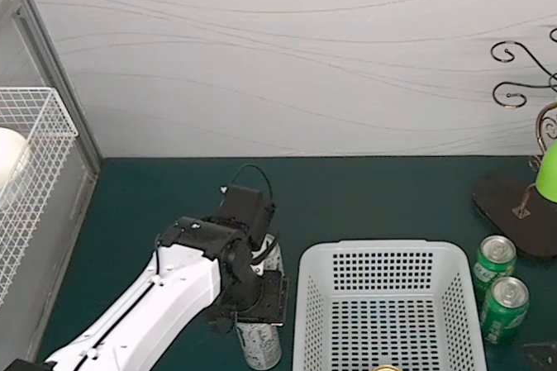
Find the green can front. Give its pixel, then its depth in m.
(507, 298), 0.910 m
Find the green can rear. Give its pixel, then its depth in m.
(497, 256), 0.961 m
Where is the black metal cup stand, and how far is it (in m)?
(535, 220), 1.139 m
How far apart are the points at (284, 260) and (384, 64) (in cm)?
42.0
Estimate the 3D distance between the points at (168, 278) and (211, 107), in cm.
67.6
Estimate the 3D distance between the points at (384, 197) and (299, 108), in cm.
23.8
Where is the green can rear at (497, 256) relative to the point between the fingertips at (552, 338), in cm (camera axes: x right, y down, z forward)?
-1.5, -8.4, 23.1
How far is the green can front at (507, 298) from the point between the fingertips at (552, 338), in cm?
18.2
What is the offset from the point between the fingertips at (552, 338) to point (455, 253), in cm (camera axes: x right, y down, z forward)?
-7.8, -8.8, 25.0
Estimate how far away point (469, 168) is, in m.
1.275
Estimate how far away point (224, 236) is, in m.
0.628
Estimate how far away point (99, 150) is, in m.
1.247
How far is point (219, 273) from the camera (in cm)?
61.0
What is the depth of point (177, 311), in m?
0.556
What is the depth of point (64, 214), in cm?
118.1
